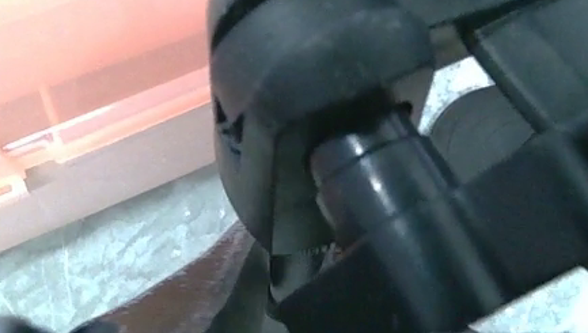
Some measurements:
So how far is the spot at (241, 311) from the spot at (281, 200)? (Unit: centimeters) 2.7
Need depth of the spot at (537, 195) from the camera. (Unit: centimeters) 5.9
From the camera's viewpoint, is the spot at (241, 311) closer in than the spot at (270, 78)? (yes/no) No
Say whether the spot at (504, 74) is located less than 3 centimeters from the camera that shot this. (yes/no) No
please estimate depth for the spot at (391, 192)
(Unit: centimeters) 6.5
How far away from the viewer does the spot at (281, 200) sit? (Unit: centimeters) 8.2
